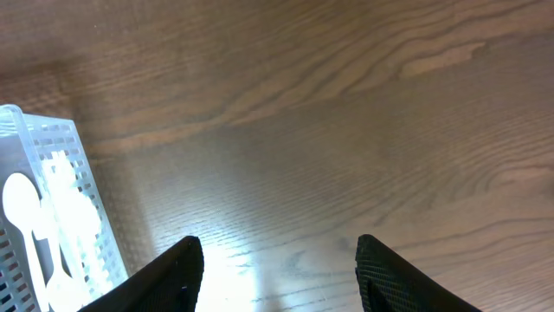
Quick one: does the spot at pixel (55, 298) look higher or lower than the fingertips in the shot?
In the shot, the spot at pixel (55, 298) appears lower than the fingertips.
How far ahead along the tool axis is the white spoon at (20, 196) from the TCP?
7.8 in ahead.
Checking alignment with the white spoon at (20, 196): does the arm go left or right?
Should be left.
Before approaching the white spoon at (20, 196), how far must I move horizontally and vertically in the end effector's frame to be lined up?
Go 11.5 in left and 4.1 in down.
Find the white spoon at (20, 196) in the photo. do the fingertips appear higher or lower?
The fingertips are lower in the photo.
